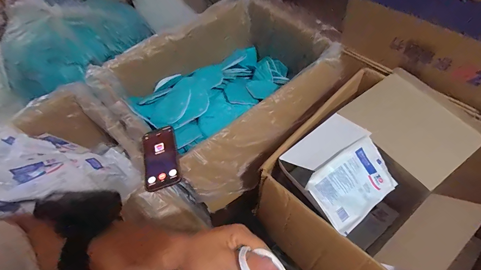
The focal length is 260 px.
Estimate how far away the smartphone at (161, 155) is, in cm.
56.2
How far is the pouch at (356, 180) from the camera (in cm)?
51.6
